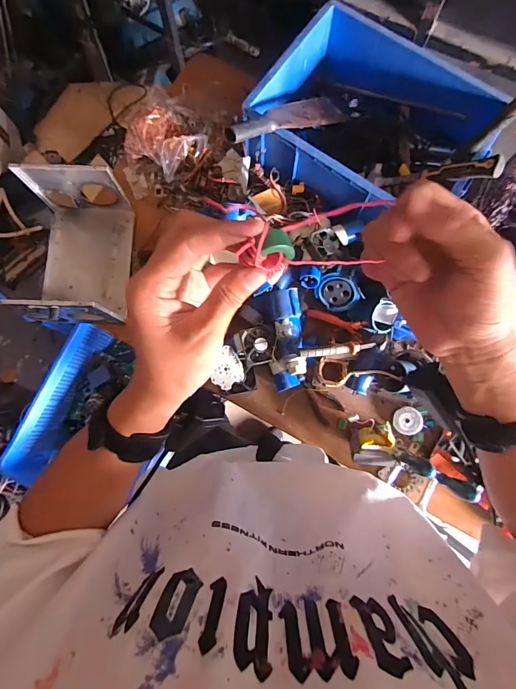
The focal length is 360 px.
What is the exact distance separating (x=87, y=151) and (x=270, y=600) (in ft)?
4.95

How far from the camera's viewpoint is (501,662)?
245mm

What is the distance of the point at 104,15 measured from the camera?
1411 millimetres

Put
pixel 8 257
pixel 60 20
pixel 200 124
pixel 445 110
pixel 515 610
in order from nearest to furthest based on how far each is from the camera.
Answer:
pixel 515 610 → pixel 445 110 → pixel 200 124 → pixel 8 257 → pixel 60 20

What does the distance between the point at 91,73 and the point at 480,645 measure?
1.89 meters

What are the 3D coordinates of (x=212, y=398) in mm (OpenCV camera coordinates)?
(-41, 49, 325)

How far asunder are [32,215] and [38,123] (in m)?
0.43

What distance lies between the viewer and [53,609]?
256 millimetres

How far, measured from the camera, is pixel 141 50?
1392 millimetres

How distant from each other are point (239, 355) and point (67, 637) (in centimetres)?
62.6

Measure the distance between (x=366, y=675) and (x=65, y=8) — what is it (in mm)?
2450

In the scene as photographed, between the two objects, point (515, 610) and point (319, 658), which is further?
point (515, 610)

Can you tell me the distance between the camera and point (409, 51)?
2.736ft

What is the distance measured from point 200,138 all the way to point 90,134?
66.4cm

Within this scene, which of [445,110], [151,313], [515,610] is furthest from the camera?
[445,110]

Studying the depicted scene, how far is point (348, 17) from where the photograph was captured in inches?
33.05

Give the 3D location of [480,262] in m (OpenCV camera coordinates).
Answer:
(0.124, -0.046, 0.203)

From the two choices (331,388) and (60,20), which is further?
(60,20)

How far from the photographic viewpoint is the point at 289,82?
85.0cm

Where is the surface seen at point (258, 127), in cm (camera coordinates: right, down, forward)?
(0.1, -43.7, 73.3)

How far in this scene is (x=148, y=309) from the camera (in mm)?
217

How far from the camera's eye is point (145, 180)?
0.98 metres

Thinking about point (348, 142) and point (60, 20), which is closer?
point (348, 142)
